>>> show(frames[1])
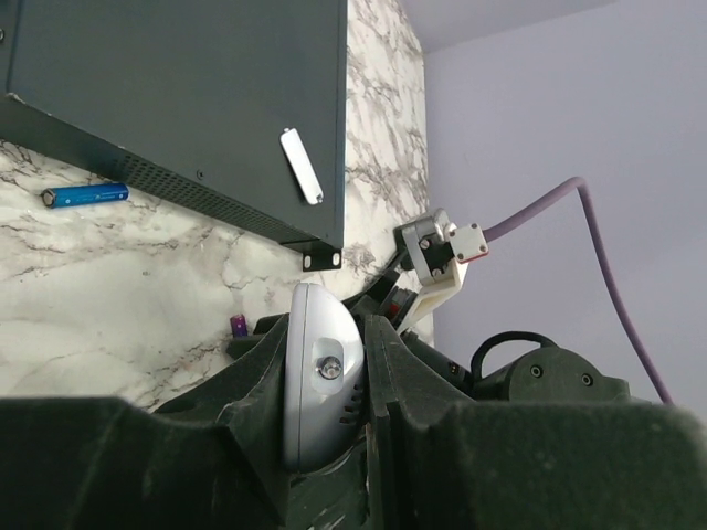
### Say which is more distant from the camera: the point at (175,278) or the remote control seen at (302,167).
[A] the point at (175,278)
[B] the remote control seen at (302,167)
[B]

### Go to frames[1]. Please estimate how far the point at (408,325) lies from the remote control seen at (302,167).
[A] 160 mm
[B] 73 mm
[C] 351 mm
[A]

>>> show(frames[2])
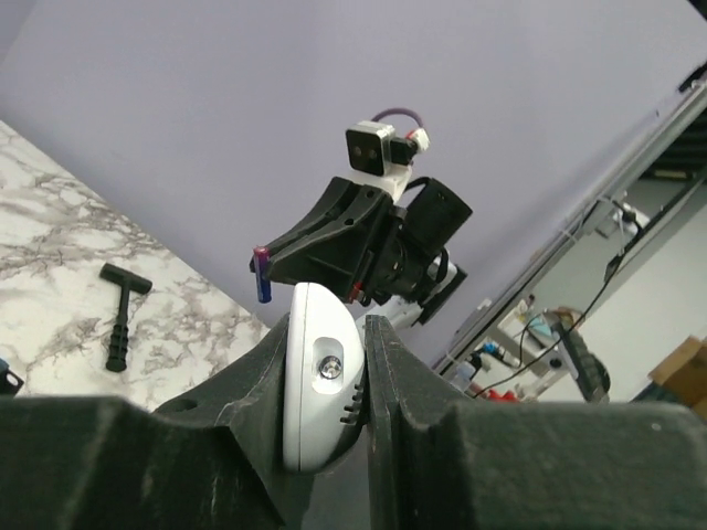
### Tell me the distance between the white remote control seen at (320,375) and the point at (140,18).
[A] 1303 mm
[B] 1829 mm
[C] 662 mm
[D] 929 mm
[D]

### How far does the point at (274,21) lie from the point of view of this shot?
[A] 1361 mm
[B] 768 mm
[B]

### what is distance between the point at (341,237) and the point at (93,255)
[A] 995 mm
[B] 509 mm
[B]

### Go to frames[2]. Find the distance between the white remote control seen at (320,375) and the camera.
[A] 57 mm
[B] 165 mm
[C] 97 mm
[C]

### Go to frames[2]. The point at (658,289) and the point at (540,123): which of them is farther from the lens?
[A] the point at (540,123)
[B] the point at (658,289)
[B]

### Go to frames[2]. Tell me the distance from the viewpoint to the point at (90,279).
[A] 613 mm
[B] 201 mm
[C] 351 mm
[A]

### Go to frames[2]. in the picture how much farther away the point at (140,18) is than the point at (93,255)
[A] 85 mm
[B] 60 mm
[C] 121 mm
[C]

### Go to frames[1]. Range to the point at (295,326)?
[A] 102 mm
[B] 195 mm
[A]

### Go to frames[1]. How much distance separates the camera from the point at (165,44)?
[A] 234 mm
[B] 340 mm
[A]

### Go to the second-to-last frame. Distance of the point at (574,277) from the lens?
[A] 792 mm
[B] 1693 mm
[A]

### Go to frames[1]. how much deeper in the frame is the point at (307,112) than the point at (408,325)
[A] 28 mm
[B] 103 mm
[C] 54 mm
[B]

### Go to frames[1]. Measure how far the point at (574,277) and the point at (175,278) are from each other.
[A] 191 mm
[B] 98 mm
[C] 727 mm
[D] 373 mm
[C]

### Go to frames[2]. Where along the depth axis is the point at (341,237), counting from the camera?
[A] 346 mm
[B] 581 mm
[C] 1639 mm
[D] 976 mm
[A]

